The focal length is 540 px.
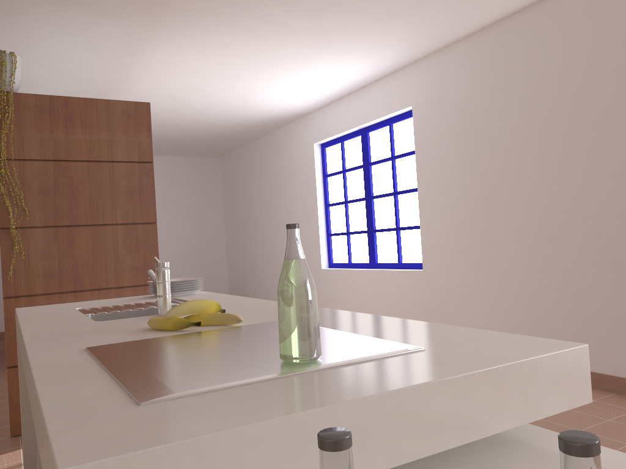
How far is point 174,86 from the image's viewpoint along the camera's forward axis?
489 cm

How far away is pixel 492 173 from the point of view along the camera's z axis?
3967 mm

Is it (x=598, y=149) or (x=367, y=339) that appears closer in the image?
(x=367, y=339)

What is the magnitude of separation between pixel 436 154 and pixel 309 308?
3800mm

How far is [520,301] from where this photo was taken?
3.81 meters

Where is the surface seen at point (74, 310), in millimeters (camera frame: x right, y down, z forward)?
(-923, 295, 2101)

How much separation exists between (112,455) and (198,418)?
0.12 metres

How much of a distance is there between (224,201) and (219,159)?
68 cm

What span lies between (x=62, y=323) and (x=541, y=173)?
3.07 meters

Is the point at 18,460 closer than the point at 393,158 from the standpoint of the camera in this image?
Yes

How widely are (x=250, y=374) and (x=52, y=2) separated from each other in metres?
3.14

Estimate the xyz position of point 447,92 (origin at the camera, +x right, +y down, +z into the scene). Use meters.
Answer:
(1.07, -1.13, 4.32)

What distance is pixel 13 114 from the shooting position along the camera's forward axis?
318 cm

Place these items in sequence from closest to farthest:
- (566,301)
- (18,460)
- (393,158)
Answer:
(18,460)
(566,301)
(393,158)

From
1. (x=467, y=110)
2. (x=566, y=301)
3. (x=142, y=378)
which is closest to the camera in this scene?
(x=142, y=378)

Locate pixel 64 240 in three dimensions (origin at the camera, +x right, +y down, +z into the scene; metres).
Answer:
(-1.50, 0.04, 3.28)

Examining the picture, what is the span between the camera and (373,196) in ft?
17.7

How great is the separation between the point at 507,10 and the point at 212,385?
367 centimetres

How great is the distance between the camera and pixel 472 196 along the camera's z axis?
4.14m

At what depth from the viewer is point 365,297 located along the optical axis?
214 inches

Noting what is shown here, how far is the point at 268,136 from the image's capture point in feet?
23.6

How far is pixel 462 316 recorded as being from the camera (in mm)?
4296

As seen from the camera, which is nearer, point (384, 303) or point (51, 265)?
point (51, 265)
